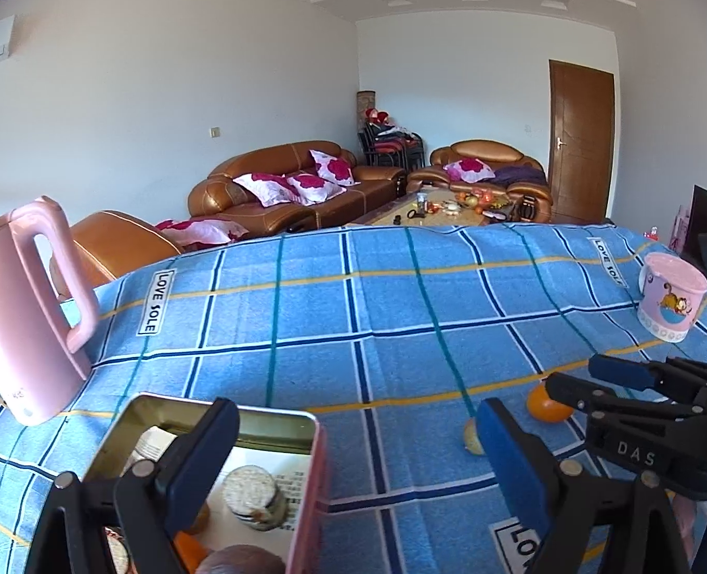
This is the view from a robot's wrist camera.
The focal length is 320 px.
Depth comparison of the wooden door at (581, 136) and pixel (615, 235): the farther is the wooden door at (581, 136).
The 3D distance between the open pink tin at (308, 521) and the wooden door at (581, 136) comes to 449 cm.
Out of the open pink tin at (308, 521) and pixel (459, 436), closest to the camera is the open pink tin at (308, 521).
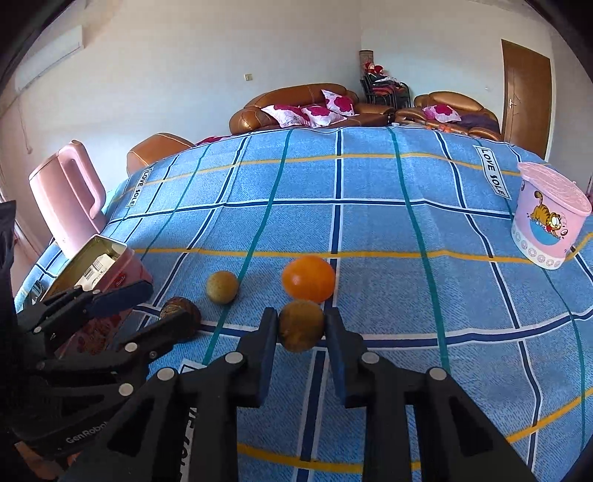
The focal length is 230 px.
Depth comparison of the brownish round fruit at (301, 325) and the blue plaid tablecloth at (371, 223): the farther is the blue plaid tablecloth.
The 3D distance between pixel (480, 159) and the brownish round fruit at (301, 325) comes to 34 cm.
Out of pixel (143, 135) and the large orange fruit at (308, 278), closest to the camera is the large orange fruit at (308, 278).
